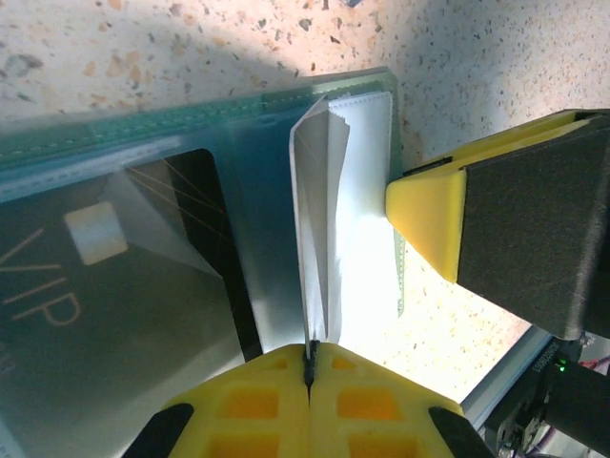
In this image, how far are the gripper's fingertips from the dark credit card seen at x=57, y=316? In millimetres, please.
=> 60 millimetres
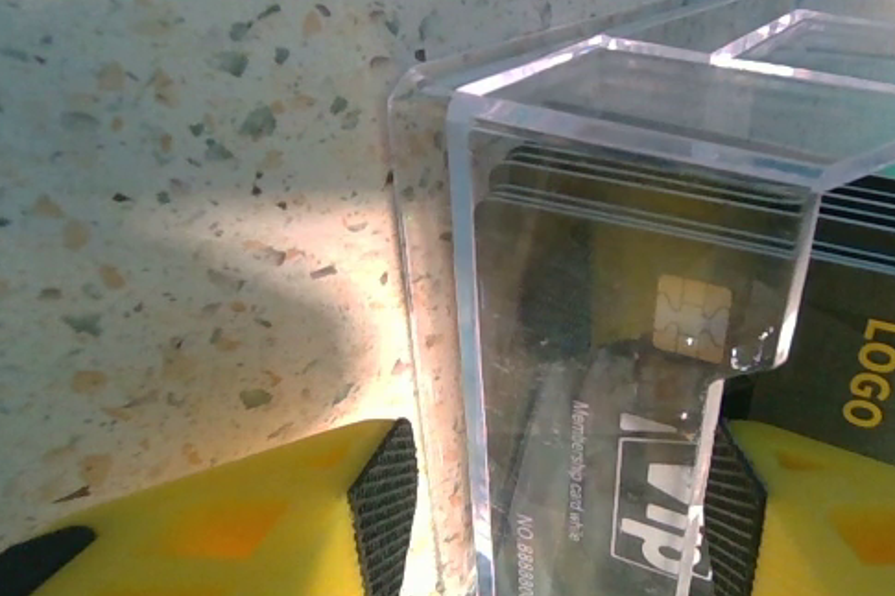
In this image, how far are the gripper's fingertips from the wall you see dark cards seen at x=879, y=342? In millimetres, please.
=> 43 millimetres
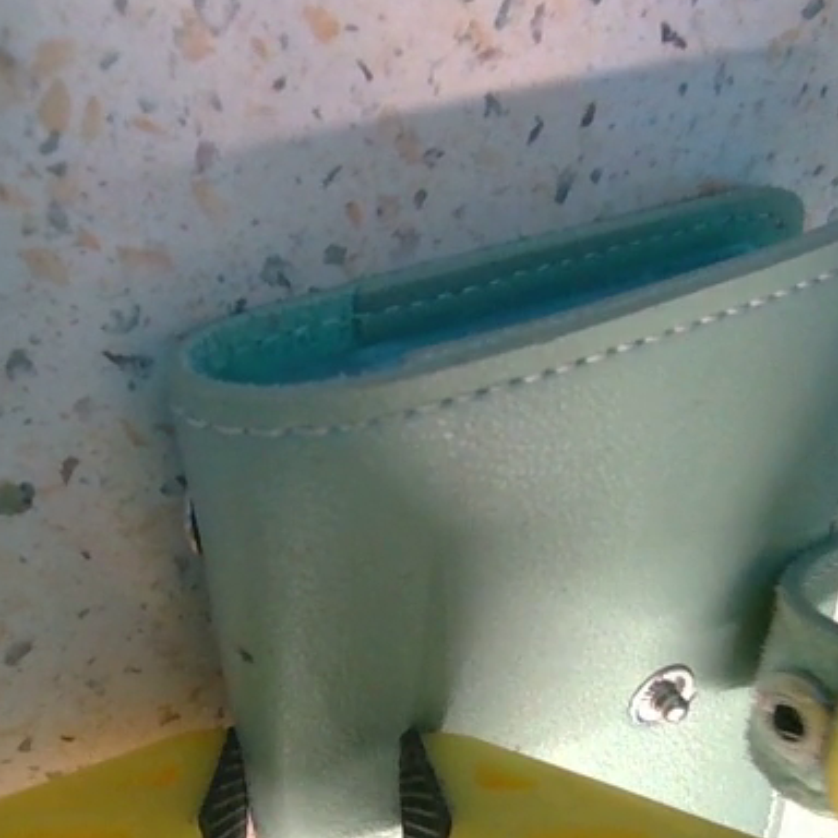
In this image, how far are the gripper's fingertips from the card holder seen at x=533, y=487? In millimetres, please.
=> 41 millimetres
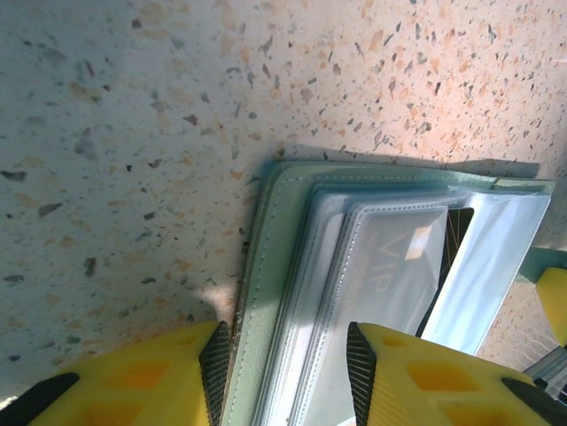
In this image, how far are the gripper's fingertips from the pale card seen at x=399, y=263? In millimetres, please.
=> 39 millimetres
